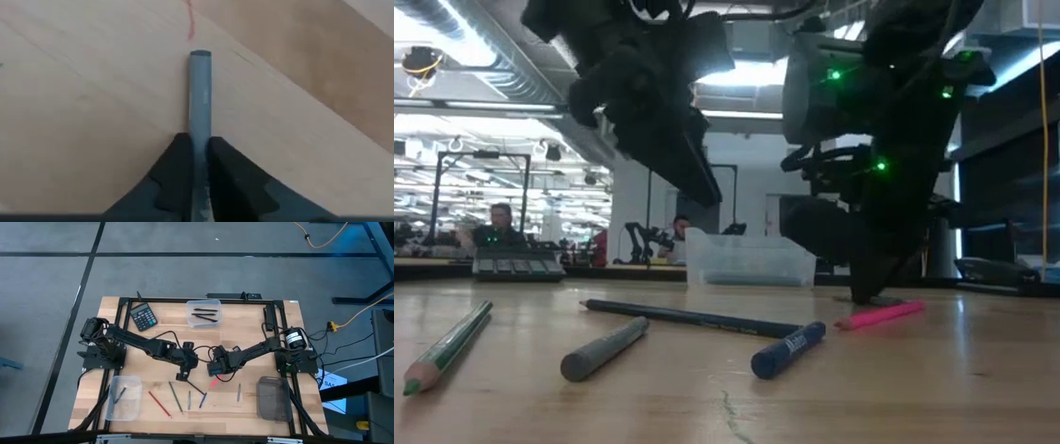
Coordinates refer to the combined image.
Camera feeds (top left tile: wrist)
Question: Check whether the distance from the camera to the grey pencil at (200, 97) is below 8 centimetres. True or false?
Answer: false

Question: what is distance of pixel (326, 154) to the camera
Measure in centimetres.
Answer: about 12 centimetres

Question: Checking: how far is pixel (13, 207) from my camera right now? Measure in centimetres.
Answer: about 8 centimetres

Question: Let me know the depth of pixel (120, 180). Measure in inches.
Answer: about 4 inches

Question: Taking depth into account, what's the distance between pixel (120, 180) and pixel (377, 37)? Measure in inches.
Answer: about 5 inches

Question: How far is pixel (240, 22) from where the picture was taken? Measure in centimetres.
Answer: about 11 centimetres

